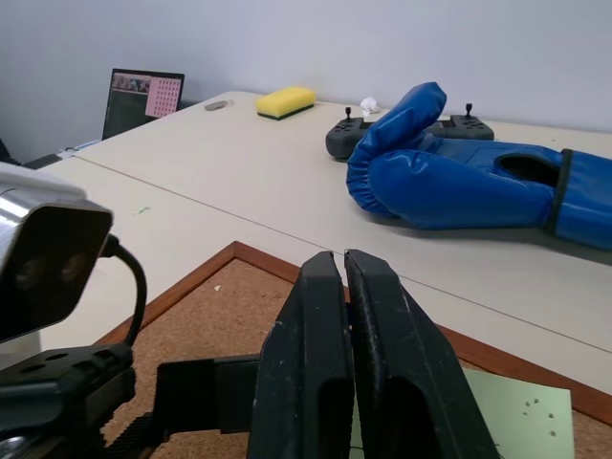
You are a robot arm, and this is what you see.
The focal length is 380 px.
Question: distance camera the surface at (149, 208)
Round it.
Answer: The depth is 18 in.

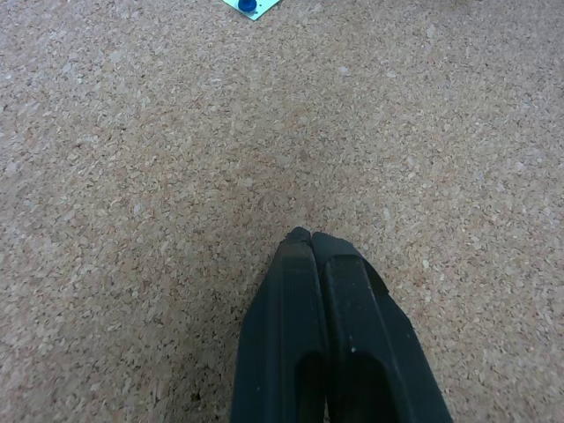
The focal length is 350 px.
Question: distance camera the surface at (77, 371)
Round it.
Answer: The depth is 4 in.

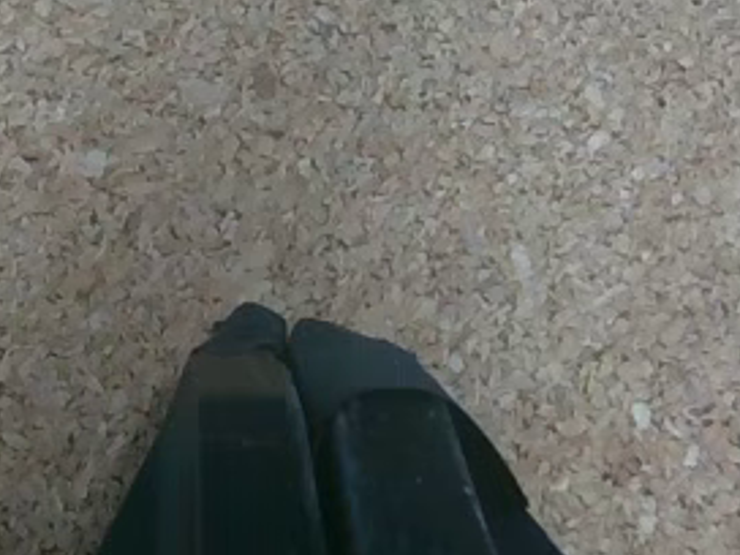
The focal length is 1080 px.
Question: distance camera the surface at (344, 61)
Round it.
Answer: The depth is 5 in.

